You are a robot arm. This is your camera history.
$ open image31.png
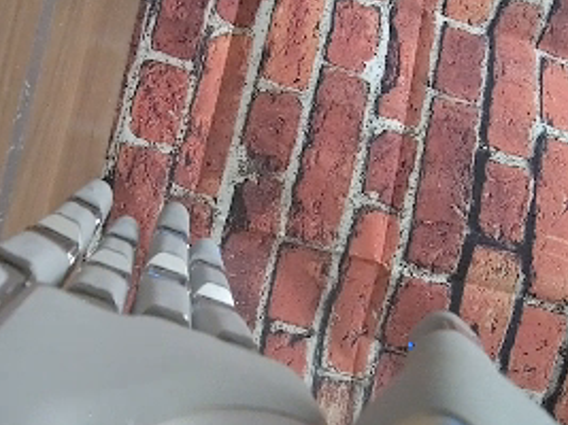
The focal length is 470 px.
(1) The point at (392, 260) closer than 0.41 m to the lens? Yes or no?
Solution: no
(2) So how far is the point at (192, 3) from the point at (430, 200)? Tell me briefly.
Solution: It comes to 0.349 m.
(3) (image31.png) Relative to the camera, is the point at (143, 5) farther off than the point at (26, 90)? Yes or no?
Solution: yes
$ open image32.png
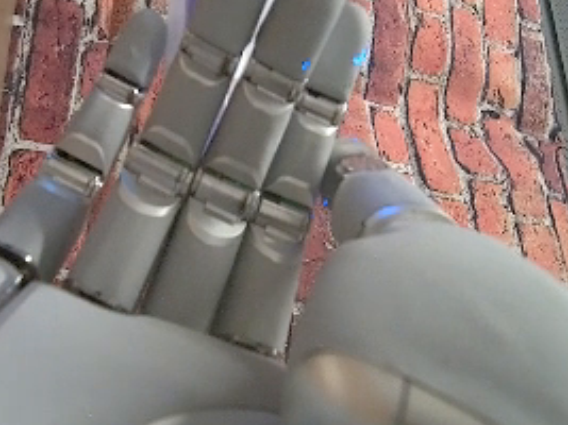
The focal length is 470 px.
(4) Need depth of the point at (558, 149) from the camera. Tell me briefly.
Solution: Roughly 0.842 m.
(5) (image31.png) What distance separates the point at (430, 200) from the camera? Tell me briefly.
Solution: About 0.583 m from the camera.
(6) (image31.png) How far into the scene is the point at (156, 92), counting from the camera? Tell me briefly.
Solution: Close to 0.523 m.
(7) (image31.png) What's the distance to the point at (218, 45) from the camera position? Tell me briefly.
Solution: Depth: 0.548 m.
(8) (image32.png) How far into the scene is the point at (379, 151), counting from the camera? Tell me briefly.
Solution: About 0.695 m from the camera.
